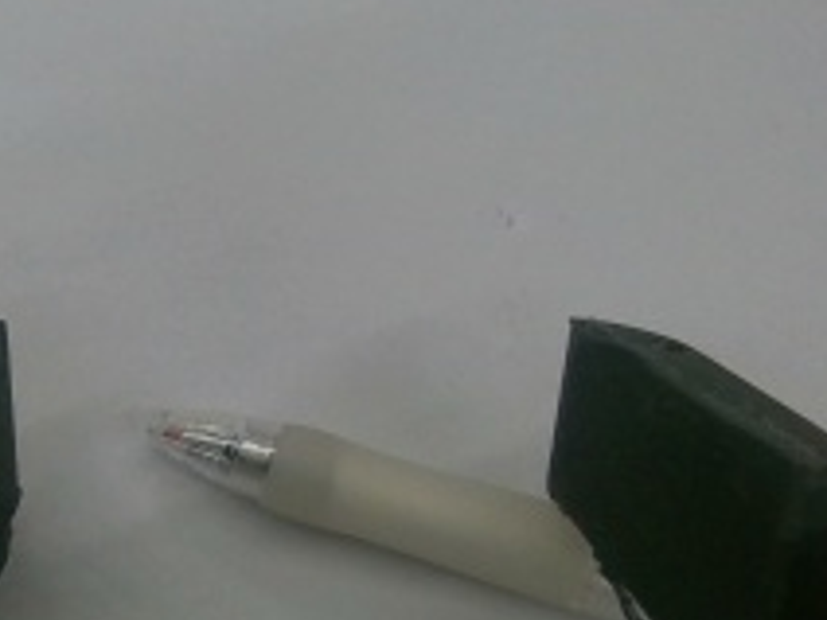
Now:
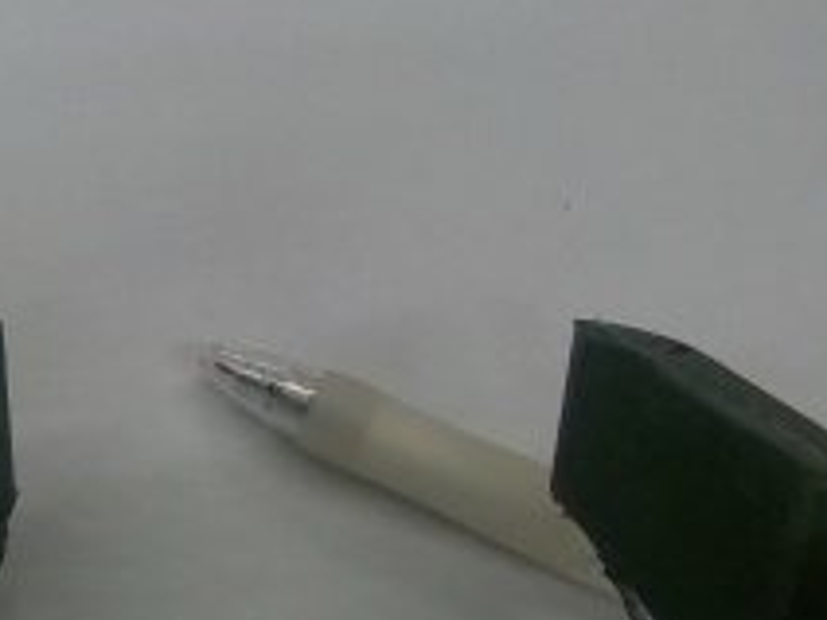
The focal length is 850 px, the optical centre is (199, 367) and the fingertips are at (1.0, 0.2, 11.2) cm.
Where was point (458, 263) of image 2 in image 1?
[410, 285]
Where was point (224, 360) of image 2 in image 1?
[173, 429]
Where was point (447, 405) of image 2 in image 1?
[416, 438]
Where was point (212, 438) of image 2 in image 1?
[170, 506]
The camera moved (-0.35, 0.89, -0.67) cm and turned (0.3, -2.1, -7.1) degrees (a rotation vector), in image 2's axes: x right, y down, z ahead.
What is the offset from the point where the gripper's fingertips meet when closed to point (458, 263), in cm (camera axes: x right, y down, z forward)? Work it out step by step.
Same point in image 1: (410, 285)
Lens distortion: small
Corrected for the turn = (410, 285) rotated by (-0.3, 2.1, 7.1) degrees = (452, 318)
Disparity in y = 318 − 263 = 55 px
Pixels from centre = 318 − 367 = -49 px
Depth = (focal length × move down − pixels from centre × move ahead) ÷ disparity = (850 × 0.89 − (-49) × (-0.67)) ÷ 55 = (756.5 − 32.83) ÷ 55 = 723.67 ÷ 55 = 13.2 cm
Right of the camera = (x − centre x) × depth ÷ focal length = (458 − 199) × 13.2 ÷ 850 = 4.0 cm
Down from the camera = (y − centre y) × depth ÷ focal length = (263 − 367) × 13.2 ÷ 850 = -1.6 cm
Offset = (right, down, depth) − fingertips = (4.0, -1.6, 13.2) − (1.0, 0.2, 11.2) = (3.0, -1.8, 2.0) cm
Between the fingers? no
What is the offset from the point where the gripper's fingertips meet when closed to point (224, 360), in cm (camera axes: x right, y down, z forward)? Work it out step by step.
Same point in image 1: (173, 429)
Lens distortion: small
Corrected for the turn = (173, 429) rotated by (-0.3, 2.1, 7.1) degrees = (196, 432)
Disparity in y = 432 − 360 = 72 px
Pixels from centre = 432 − 367 = 65 px
Depth = (focal length × move down − pixels from centre × move ahead) ÷ disparity = (850 × 0.89 − 65 × (-0.67)) ÷ 72 = (756.5 − (-43.55)) ÷ 72 = 800.05 ÷ 72 = 11.1 cm
Right of the camera = (x − centre x) × depth ÷ focal length = (224 − 199) × 11.1 ÷ 850 = 0.3 cm
Down from the camera = (y − centre y) × depth ÷ focal length = (360 − 367) × 11.1 ÷ 850 = -0.1 cm
Offset = (right, down, depth) − fingertips = (0.3, -0.1, 11.1) − (1.0, 0.2, 11.2) = (-0.7, -0.3, -0.1) cm
Between the fingers? yes
